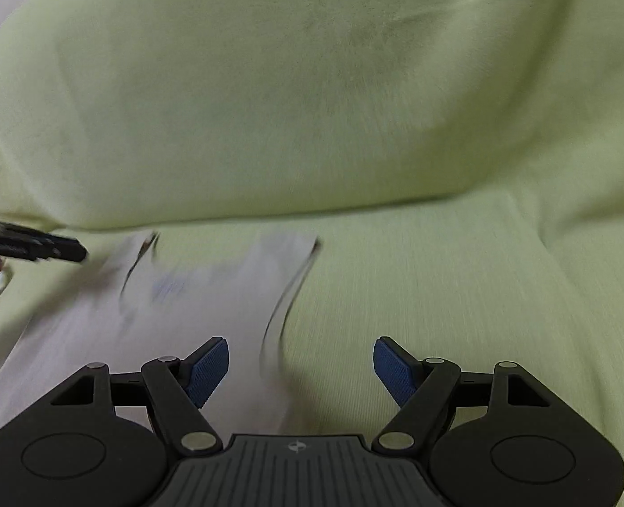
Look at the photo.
Between pixel [469, 105] and pixel [417, 168], the lens is nearest to pixel [469, 105].
The range from the camera to pixel [116, 28] is 24 cm.
Pixel [339, 92] lies at a distance from pixel [469, 105] of about 11 cm.
The camera is separated from pixel [448, 121] by 26 cm.
The vector from pixel [116, 28] to pixel [428, 150] has a length of 34 cm.
A straight line from pixel [417, 168] to pixel [421, 184] would be 2 cm long.
Measured from the camera, the closer of pixel [421, 184] and pixel [339, 92] is pixel [339, 92].
